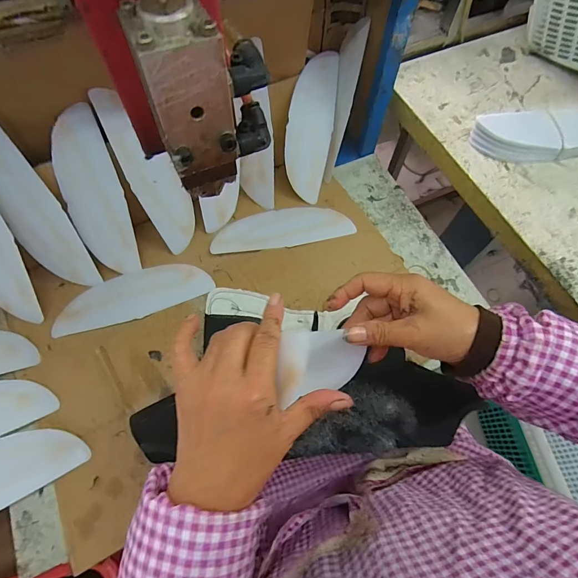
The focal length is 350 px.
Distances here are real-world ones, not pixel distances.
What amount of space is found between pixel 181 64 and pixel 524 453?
3.474 feet

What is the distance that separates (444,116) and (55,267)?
24.96 inches

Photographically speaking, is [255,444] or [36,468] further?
[36,468]

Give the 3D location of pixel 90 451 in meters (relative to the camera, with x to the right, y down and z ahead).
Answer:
(-0.235, 0.193, 0.421)

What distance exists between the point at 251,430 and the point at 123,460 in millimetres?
275

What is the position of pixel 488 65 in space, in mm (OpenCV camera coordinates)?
(358, -400, 635)

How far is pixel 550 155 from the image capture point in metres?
0.527

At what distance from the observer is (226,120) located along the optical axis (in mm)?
174

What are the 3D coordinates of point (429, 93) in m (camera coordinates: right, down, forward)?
(0.236, -0.329, 0.596)

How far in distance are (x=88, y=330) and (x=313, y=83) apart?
48.0 cm

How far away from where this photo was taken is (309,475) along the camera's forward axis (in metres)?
0.530

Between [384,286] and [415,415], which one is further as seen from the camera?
[415,415]

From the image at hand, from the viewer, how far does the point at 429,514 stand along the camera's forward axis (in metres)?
0.286

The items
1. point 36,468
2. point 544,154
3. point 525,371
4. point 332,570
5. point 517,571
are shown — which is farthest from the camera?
point 544,154

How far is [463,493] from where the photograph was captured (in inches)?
12.44

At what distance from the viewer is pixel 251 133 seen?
0.208m

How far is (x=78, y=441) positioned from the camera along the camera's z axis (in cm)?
42.4

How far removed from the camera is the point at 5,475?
1.294ft

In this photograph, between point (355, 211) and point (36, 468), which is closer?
point (36, 468)

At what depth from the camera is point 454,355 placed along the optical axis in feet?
0.883

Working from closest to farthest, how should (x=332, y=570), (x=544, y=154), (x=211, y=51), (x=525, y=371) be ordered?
(x=211, y=51)
(x=525, y=371)
(x=332, y=570)
(x=544, y=154)

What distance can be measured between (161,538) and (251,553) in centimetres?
5.9

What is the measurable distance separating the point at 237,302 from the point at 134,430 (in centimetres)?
18.7
